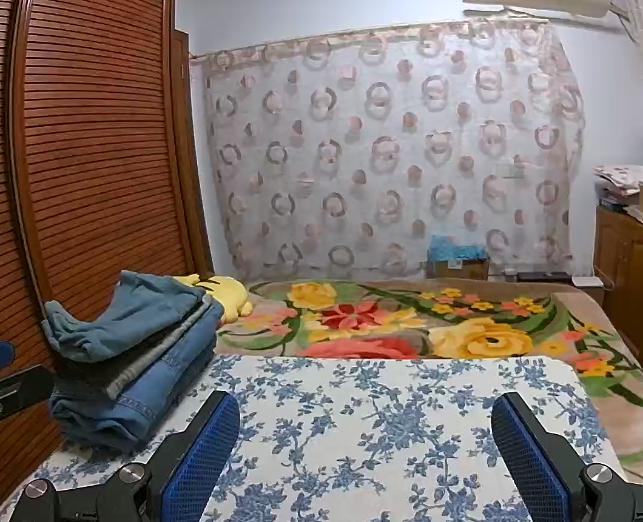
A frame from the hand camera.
What depth does the camera see the point at (412, 56) at?
A: 2.02 m B: 0.92 m
Answer: A
Length of the straight line joining the point at (458, 194) and the point at (359, 284)?
A: 2.21 m B: 0.93 m C: 1.44 m D: 0.61 m
Answer: B
What's the 3D distance the point at (195, 96) to the point at (594, 216)?
A: 1.49 m B: 2.66 m
Answer: B
From the camera's point of view, which is nearer: the point at (359, 284) or the point at (195, 96)?
A: the point at (195, 96) B: the point at (359, 284)
Answer: B
How far into the scene is the point at (351, 253), counting from the camera?
A: 3.66 m B: 2.41 m
Answer: B
